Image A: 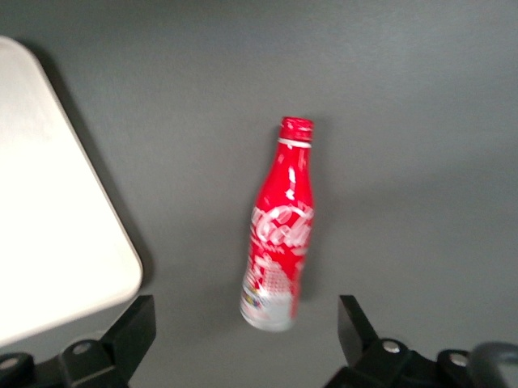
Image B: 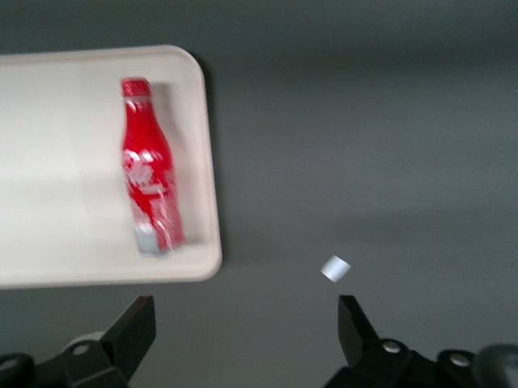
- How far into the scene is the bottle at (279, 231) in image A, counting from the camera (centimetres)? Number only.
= 26.1
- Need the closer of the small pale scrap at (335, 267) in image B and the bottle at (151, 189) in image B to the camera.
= bottle
